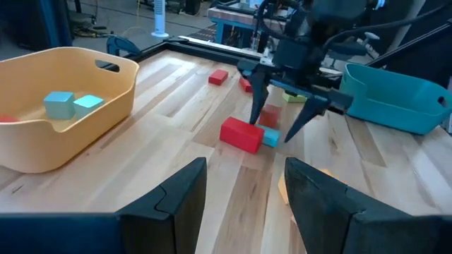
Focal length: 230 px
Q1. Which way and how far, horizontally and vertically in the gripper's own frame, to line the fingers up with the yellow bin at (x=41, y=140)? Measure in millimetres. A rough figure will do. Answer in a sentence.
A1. To center the yellow bin at (x=41, y=140) on the tool axis, the gripper moves 197 mm to the left and 33 mm down.

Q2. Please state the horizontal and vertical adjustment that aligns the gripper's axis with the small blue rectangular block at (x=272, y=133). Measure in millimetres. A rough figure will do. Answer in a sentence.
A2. It's 60 mm to the right and 75 mm down.

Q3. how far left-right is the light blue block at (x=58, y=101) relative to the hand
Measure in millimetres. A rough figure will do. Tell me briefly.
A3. 248 mm to the left.

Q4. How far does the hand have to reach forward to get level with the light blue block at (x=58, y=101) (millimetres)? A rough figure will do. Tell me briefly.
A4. The light blue block at (x=58, y=101): 215 mm.

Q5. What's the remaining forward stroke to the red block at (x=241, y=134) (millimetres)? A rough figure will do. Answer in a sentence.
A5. The red block at (x=241, y=134) is 211 mm ahead.

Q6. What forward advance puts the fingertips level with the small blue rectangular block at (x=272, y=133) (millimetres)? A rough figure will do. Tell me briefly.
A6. 242 mm along the approach axis.

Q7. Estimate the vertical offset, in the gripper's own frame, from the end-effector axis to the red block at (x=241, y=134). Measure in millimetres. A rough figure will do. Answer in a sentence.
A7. The up/down move of the end effector in its own frame that lines it up with the red block at (x=241, y=134) is 65 mm down.

